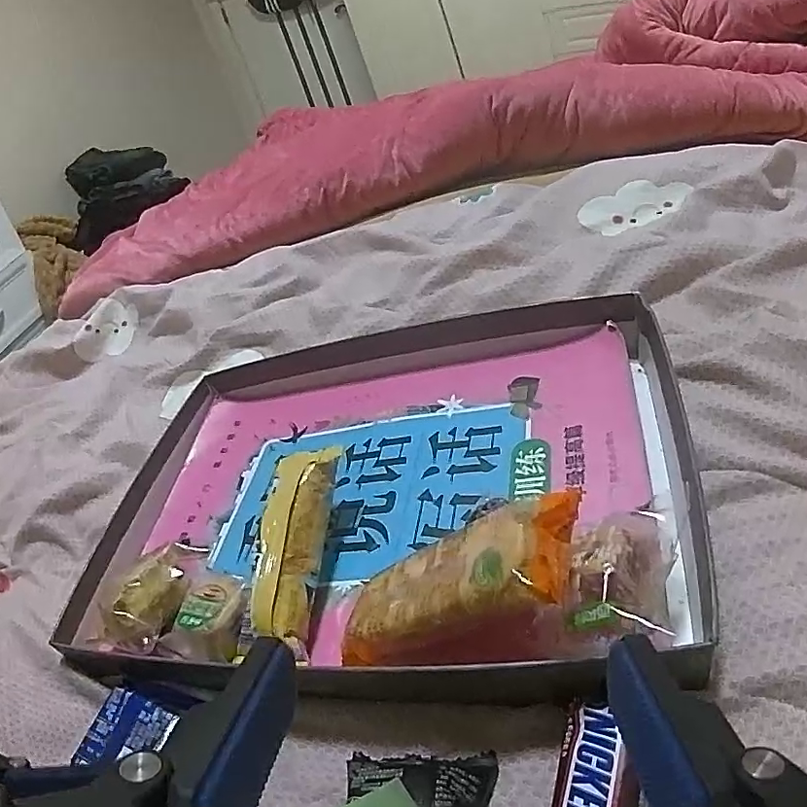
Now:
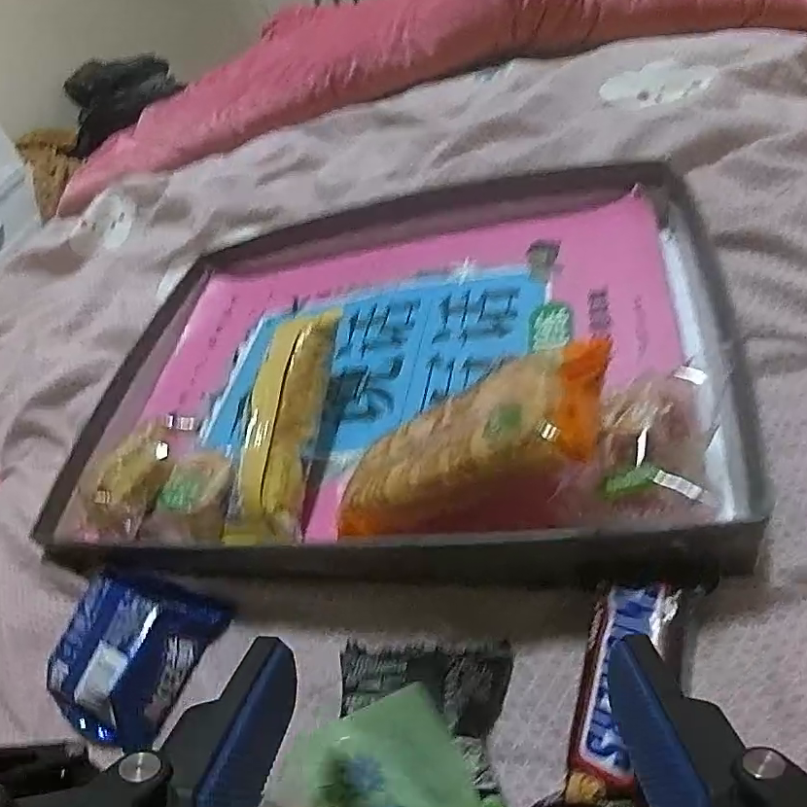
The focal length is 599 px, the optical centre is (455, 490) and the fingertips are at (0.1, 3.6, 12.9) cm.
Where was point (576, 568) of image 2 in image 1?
[550, 690]
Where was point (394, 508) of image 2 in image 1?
[392, 639]
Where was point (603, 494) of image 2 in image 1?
[572, 627]
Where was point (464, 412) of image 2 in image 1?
[453, 555]
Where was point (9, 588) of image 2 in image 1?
[27, 687]
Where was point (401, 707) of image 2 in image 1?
[391, 800]
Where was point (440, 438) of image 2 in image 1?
[433, 578]
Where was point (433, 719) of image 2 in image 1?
out of view
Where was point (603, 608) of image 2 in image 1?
[574, 722]
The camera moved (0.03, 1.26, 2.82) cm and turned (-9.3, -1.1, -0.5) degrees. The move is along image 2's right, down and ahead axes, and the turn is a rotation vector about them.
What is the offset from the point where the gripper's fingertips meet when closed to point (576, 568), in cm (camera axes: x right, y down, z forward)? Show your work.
In image 1: (550, 690)
Lens distortion: too large to triangulate
Depth by eye ≈ 16.8 cm
Right of the camera = (x − centre x) × depth ÷ focal length = (576 − 455) × 16.8 ÷ 599 = 3.4 cm
Down from the camera = (y − centre y) × depth ÷ focal length = (568 − 490) × 16.8 ÷ 599 = 2.2 cm
From the fingertips = (right, down, depth) − fingertips = (3.4, 2.2, 16.8) − (0.1, 3.6, 12.9) = (3.3, -1.4, 3.9) cm
Between the fingers? no
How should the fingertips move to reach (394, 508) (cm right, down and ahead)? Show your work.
In image 1: (392, 639)
Lens distortion: too large to triangulate
Depth by eye ≈ 17.9 cm
Right of the camera = (x − centre x) × depth ÷ focal length = (394 − 455) × 17.9 ÷ 599 = -1.8 cm
Down from the camera = (y − centre y) × depth ÷ focal length = (508 − 490) × 17.9 ÷ 599 = 0.5 cm
From the fingertips = (right, down, depth) − fingertips = (-1.8, 0.5, 17.9) − (0.1, 3.6, 12.9) = (-1.9, -3.1, 5.0) cm
Between the fingers? no
